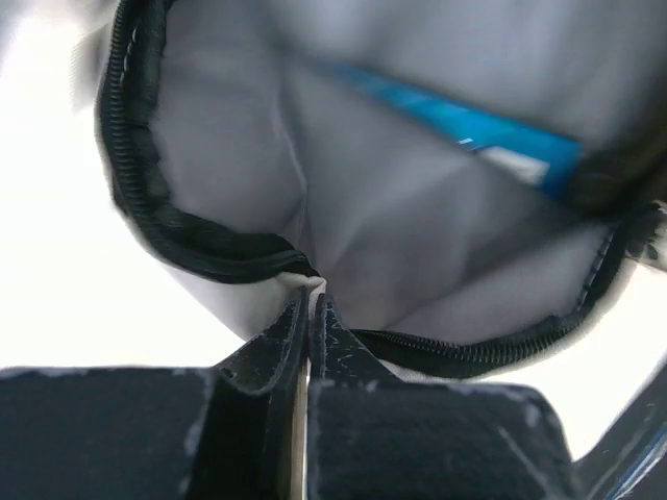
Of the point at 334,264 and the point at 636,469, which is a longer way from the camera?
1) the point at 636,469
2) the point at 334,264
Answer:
1
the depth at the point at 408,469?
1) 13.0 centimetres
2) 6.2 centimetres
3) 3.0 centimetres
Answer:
3
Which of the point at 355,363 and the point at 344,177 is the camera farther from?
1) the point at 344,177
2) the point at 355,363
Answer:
1
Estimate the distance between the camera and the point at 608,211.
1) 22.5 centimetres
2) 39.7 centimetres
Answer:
1
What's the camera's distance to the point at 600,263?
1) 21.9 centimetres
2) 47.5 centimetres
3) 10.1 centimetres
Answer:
1
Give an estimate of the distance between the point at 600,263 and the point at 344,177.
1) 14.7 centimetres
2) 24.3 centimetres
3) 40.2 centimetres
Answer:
1
